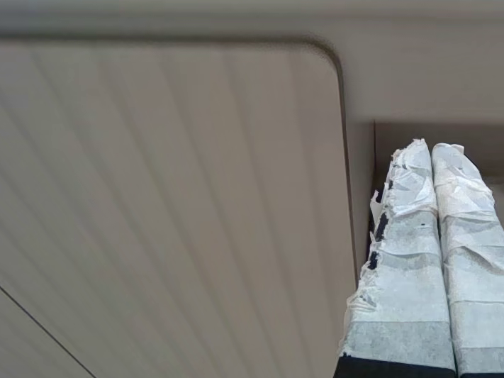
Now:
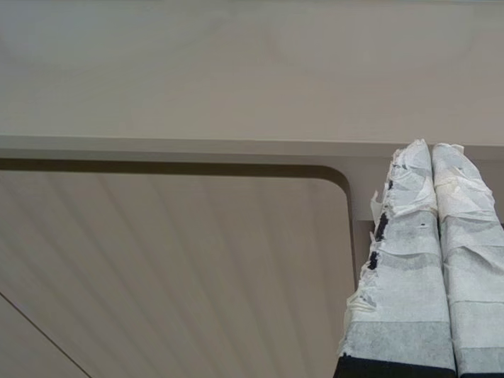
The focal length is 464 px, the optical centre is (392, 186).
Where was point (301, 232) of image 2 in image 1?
[286, 129]
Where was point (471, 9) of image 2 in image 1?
out of view
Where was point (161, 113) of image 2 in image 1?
out of view
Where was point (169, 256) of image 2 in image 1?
[129, 167]
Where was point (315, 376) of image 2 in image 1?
[307, 334]
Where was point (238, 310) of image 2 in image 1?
[215, 244]
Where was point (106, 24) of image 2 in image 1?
out of view
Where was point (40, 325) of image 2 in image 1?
out of view
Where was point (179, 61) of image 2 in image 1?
out of view
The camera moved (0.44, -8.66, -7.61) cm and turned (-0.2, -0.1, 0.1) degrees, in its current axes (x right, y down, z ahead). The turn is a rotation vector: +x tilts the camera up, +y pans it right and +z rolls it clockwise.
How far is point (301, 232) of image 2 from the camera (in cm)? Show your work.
Match in image 1: (286, 129)
Lens distortion: small
Corrected for the turn = (286, 129) rotated by (0.2, 0.1, -0.1) degrees = (287, 128)
Disparity in y = 128 - 232 = -104 px
Pixels from centre = 128 - 186 = -58 px
Depth = (focal length · move down - pixels from centre · move ahead) / disparity = (464 · (-8.66) - (-58) · (-7.61)) / (-104) = (-4018.24 - 441.38) / (-104) = -4459.62 / (-104) = 42.9 cm
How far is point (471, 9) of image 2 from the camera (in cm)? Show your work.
Match in image 1: out of view, so can't triangulate
Depth ≈ 52.8 cm
